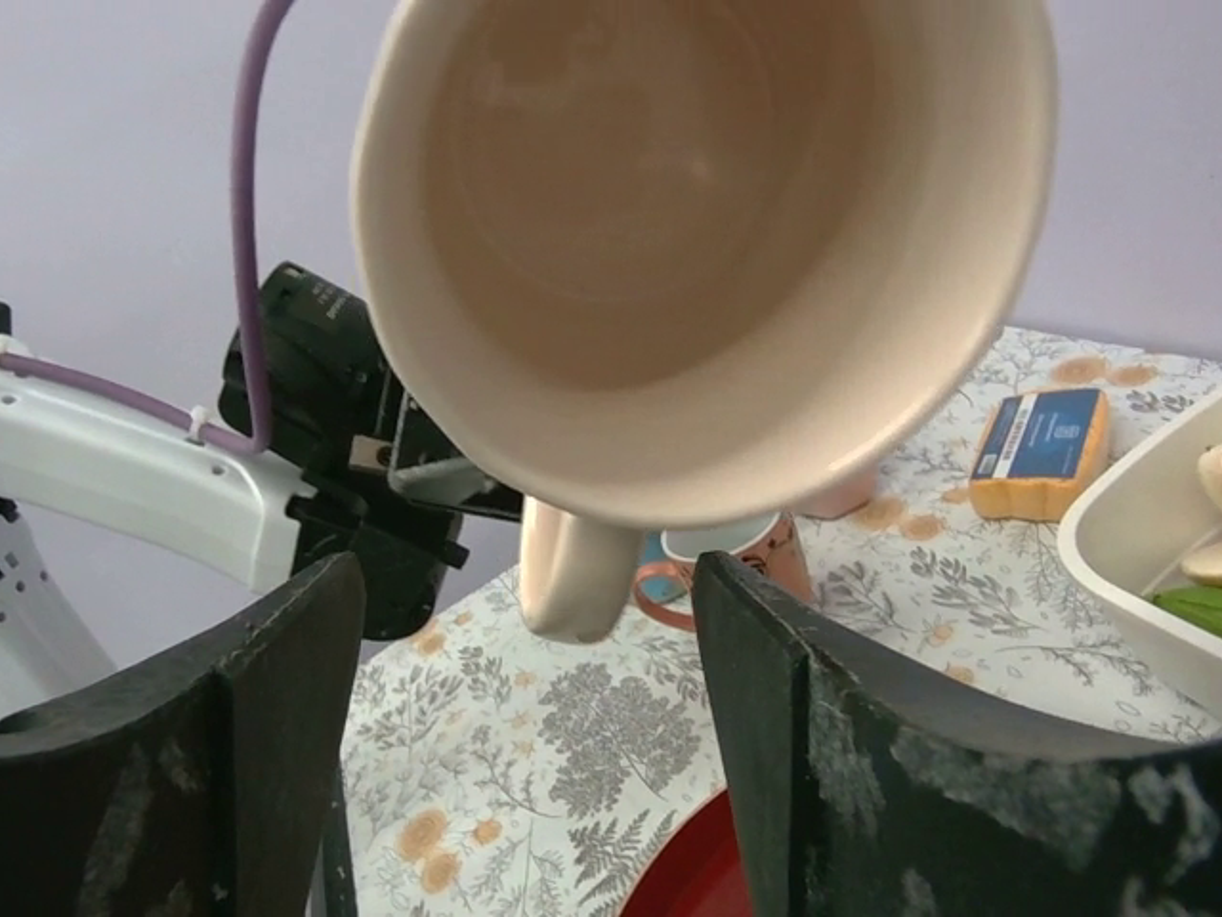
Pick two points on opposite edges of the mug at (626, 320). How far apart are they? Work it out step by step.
Actual span: about 7.9 cm
Edge pixels: (373, 320), (1001, 320)
Span in the image = 1001 - 373 = 628 px
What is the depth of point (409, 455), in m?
0.232
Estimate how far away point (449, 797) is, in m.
0.586
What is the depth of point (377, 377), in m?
0.316
